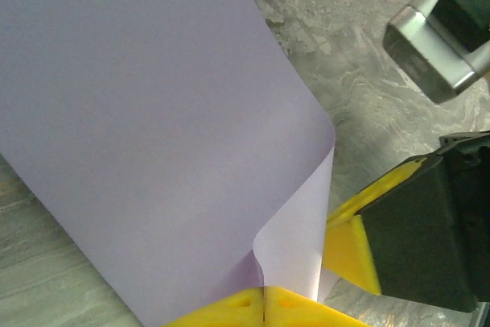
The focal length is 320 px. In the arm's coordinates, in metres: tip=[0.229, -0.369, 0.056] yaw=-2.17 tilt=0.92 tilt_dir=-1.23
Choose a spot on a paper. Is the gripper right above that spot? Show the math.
Paper: at (159, 122)
Where the gripper would land: (203, 296)
Gap right in the picture ~ -0.023 m
Gap up in the picture ~ 0.065 m
Picture right, in the arm's axes = (cos(yaw), sin(yaw)) = (cos(-2.17), sin(-2.17)) = (-0.564, -0.826)
Picture up, in the arm's axes = (-sin(yaw), cos(yaw)) = (0.826, -0.564)
Move = gap right * picture right + gap up * picture up = -0.023 * (-0.564, -0.826) + 0.065 * (0.826, -0.564) = (0.067, -0.018) m
Goal = tip + move = (0.229, -0.369) + (0.067, -0.018) = (0.296, -0.387) m
Distance to move = sqrt(0.067**2 + (-0.018)**2) = 0.069 m
Lined up (within 0.02 m)? 0.069 >= 0.02, so no
